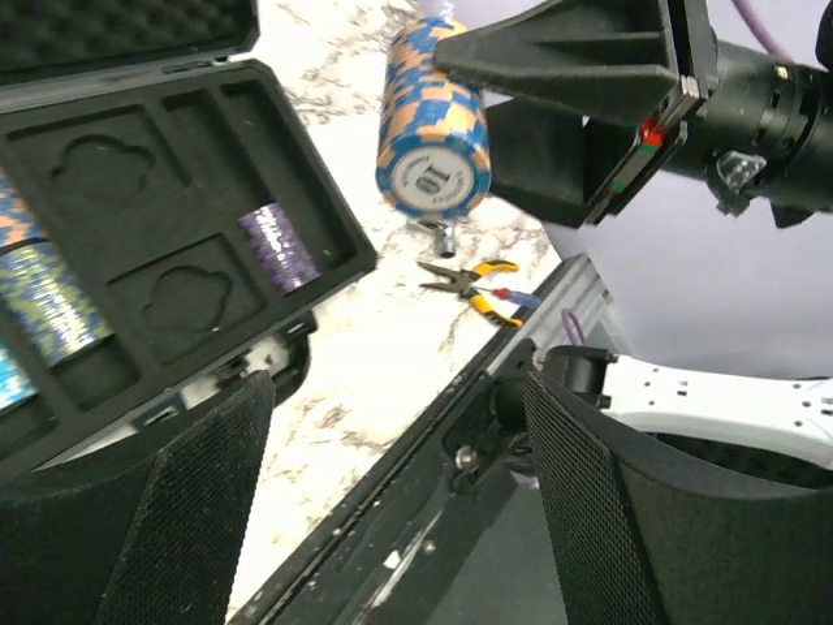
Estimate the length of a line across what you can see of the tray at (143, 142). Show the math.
Actual size ≈ 25.2 cm
Opposite edges: (26, 239), (367, 239)
Size in the image = 367 − 26 = 341 px
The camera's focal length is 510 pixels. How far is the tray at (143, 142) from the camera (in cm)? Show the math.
Distance from the camera = focal length × actual size / size in the image = 510 × 25.2 / 341 = 37.7 cm
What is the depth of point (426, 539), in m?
0.503
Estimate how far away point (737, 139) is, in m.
0.211
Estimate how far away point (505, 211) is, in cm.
69.2
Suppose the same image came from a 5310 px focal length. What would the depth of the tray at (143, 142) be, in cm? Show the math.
Distance from the camera = focal length × actual size / size in the image = 5310 × 25.2 / 341 = 392.4 cm
